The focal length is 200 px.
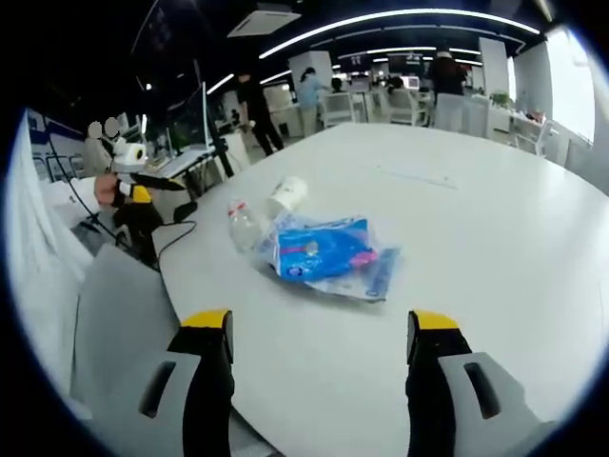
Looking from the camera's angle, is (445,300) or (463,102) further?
(463,102)

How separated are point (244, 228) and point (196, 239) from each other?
0.18 metres

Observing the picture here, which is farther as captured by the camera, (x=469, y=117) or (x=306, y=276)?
(x=469, y=117)

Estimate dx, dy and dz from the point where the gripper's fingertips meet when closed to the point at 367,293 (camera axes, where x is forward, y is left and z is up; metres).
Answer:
(0.098, -0.051, -0.031)

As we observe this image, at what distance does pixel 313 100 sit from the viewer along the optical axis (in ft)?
10.36

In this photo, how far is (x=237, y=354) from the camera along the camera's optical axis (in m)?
0.20

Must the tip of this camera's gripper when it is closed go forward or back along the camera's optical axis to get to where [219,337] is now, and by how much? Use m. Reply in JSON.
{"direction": "back", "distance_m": 0.052}

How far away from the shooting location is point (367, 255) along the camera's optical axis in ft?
0.86

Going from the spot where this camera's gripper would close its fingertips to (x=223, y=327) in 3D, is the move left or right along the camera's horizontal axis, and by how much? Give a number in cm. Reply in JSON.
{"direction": "left", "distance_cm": 5.8}

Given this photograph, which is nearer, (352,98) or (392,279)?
(392,279)

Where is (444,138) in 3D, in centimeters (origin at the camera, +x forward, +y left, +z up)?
(68.8, -55.8, 35.9)

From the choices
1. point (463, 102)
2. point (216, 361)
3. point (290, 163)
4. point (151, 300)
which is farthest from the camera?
point (463, 102)

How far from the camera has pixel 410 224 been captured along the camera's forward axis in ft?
1.10

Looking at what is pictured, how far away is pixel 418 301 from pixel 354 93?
3500 mm

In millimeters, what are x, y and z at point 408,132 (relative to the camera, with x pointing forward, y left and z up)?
(800, -430, 411)

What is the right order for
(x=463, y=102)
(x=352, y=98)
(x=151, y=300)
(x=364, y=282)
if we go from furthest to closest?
1. (x=352, y=98)
2. (x=463, y=102)
3. (x=151, y=300)
4. (x=364, y=282)

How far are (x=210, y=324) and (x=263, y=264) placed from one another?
25.0 centimetres

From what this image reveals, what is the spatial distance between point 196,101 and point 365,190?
679 mm

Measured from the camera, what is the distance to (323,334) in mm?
215

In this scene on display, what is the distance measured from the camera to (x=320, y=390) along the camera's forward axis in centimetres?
15.8

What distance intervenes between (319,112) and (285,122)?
4.467 feet

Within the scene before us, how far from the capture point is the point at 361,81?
2.83 meters

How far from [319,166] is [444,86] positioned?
2.36 m

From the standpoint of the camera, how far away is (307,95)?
10.260 feet

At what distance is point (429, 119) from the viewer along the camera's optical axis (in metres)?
2.29

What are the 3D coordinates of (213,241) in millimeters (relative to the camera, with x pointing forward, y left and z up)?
(415, 231, -45)

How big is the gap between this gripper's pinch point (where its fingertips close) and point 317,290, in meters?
0.15
